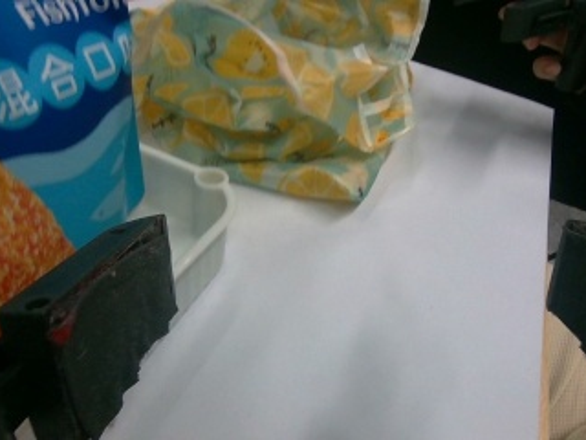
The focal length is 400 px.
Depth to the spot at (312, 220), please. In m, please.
0.241 m
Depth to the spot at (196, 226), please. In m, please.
0.214 m
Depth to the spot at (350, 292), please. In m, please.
0.204 m
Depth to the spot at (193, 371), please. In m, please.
0.164 m
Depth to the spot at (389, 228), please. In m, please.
0.245 m
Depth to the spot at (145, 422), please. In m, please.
0.148 m
